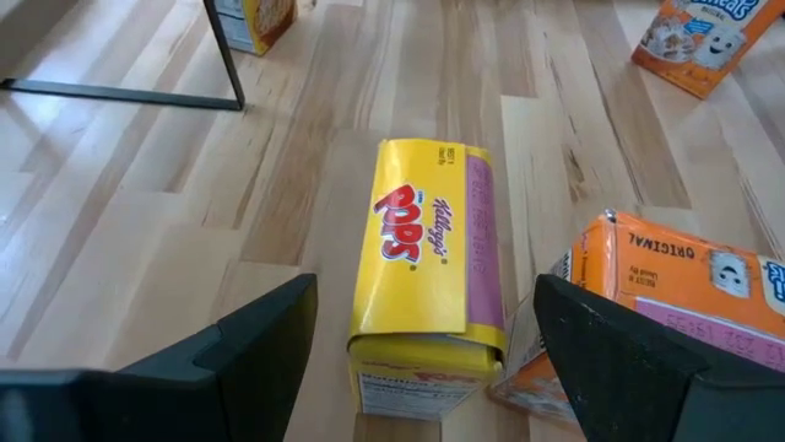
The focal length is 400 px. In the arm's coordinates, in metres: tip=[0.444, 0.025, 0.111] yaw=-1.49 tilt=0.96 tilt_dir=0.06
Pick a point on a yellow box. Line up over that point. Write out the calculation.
Yellow box: at (422, 257)
Where the gripper would land: (431, 293)
Error right in the picture ≈ -0.002 m
Error up in the picture ≈ 0.007 m
Picture right, in the arm's axes = (cos(yaw), sin(yaw)) = (cos(-1.49), sin(-1.49)) = (0.081, -0.997)
Picture up, in the arm's axes = (-sin(yaw), cos(yaw)) = (0.997, 0.081)
Move = error right · picture right + error up · picture up = -0.002 · (0.081, -0.997) + 0.007 · (0.997, 0.081) = (0.007, 0.003) m
Target = tip + move = (0.444, 0.025) + (0.007, 0.003) = (0.451, 0.028) m
Length of the move = √(0.007² + 0.003²) = 0.008 m
Lined up to begin with (within 0.02 m)? 0.008 < 0.02, so yes
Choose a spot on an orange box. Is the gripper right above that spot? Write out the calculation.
Orange box: at (664, 301)
Where the gripper would land: (431, 293)
Error right in the picture ≈ 0.063 m
Error up in the picture ≈ -0.002 m
Picture right, in the arm's axes = (cos(yaw), sin(yaw)) = (cos(-1.49), sin(-1.49)) = (0.081, -0.997)
Picture up, in the arm's axes = (-sin(yaw), cos(yaw)) = (0.997, 0.081)
Move = error right · picture right + error up · picture up = 0.063 · (0.081, -0.997) + (-0.002) · (0.997, 0.081) = (0.003, -0.063) m
Target = tip + move = (0.444, 0.025) + (0.003, -0.063) = (0.447, -0.038) m
Length of the move = √(0.003² + (-0.063)²) = 0.063 m
Lined up (within 0.02 m)? 0.063 ≥ 0.02, so no
